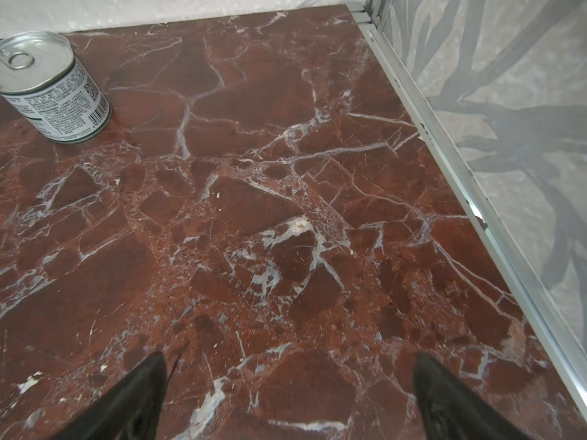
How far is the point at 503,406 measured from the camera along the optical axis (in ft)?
0.657

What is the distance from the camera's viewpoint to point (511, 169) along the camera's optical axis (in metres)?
0.299

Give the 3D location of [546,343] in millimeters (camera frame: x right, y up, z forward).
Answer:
(222, -101, 222)

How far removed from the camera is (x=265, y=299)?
0.710 ft

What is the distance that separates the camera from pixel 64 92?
224 millimetres

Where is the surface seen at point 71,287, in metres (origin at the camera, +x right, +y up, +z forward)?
(-0.190, -0.054, 0.207)

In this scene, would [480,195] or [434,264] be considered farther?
[480,195]

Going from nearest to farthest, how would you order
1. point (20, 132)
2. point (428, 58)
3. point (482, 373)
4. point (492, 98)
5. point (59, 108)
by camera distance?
point (482, 373), point (59, 108), point (20, 132), point (492, 98), point (428, 58)

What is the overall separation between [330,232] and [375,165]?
0.310ft

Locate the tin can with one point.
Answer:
[45, 85]

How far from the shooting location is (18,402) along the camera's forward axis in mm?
175

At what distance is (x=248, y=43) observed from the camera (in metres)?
0.343

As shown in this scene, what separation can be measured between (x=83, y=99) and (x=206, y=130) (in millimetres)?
118

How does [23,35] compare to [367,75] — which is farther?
[367,75]

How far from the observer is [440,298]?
23.0cm

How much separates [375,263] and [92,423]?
21.8 cm

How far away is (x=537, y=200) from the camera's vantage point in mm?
280

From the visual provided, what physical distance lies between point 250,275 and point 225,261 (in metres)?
0.026
